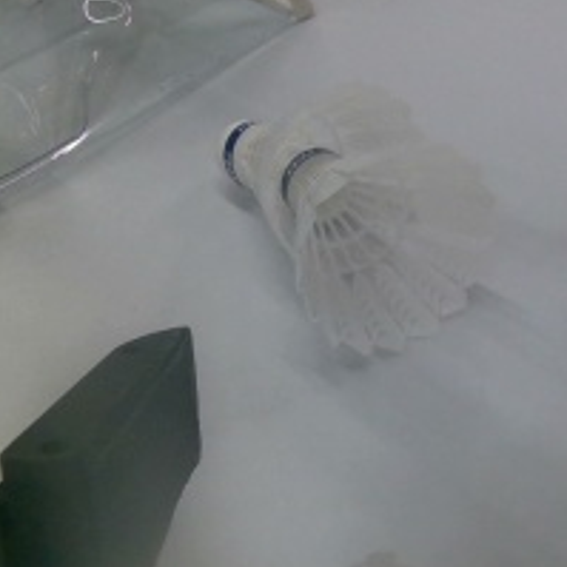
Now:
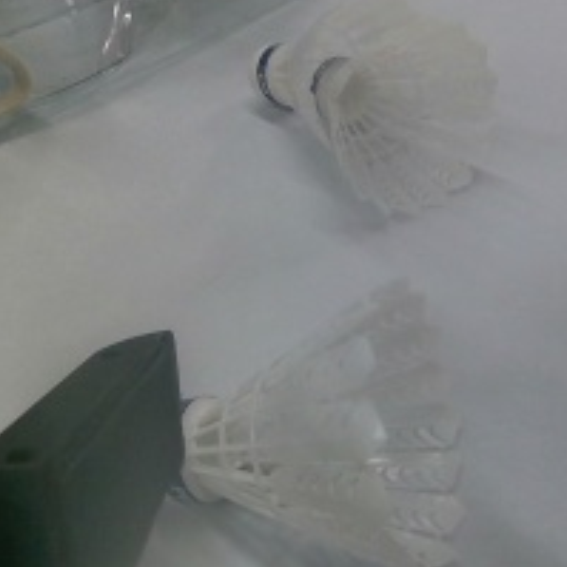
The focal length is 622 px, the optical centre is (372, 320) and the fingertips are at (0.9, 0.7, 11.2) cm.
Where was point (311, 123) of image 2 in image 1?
[278, 231]
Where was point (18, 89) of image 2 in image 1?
out of view
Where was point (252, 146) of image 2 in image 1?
[222, 241]
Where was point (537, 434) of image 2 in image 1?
out of view
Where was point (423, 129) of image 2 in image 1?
[411, 235]
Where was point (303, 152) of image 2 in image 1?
[277, 254]
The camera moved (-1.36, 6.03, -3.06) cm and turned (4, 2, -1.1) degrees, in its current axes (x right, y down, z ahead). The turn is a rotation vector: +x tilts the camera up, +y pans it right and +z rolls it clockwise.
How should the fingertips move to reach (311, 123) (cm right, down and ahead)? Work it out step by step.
Same point in image 1: (278, 231)
Lens distortion: small
Corrected for the turn = (278, 231) rotated by (-4, -2, 1.1) degrees = (258, 273)
Parallax in y = 273 - 123 = 150 px
Pixels from centre = 273 - 320 = -47 px
Depth = (focal length * move down - pixels from centre * move ahead) / parallax = (622 * 6.03 - (-47) * (-3.06)) / 150 = (3750.66 - 143.82) / 150 = 3606.84 / 150 = 24.0 cm
Right of the camera = (x - centre x) * depth / focal length = (311 - 372) * 24.0 / 622 = -2.4 cm
Down from the camera = (y - centre y) * depth / focal length = (123 - 320) * 24.0 / 622 = -7.6 cm
Offset = (right, down, depth) - fingertips = (-2.4, -7.6, 24.0) - (0.9, 0.7, 11.2) = (-3.3, -8.3, 12.8) cm
If I closed now, would that point be between the fingertips? no
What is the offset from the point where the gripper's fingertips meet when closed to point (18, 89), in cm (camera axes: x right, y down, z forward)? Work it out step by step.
Same point in image 1: out of view, so can't triangulate
Depth by eye: about 28.5 cm
Right of the camera: about -16.4 cm
Down from the camera: about -10.7 cm
Offset = (right, down, depth) - fingertips = (-16.4, -10.7, 28.5) - (0.9, 0.7, 11.2) = (-17.3, -11.4, 17.3) cm
If I closed now, would that point be between the fingertips? no
